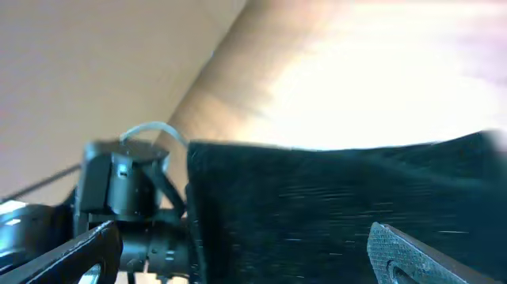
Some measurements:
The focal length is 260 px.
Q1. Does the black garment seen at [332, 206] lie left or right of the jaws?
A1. Easy: right.

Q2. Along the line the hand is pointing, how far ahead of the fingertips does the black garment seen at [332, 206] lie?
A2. Roughly 5.4in.

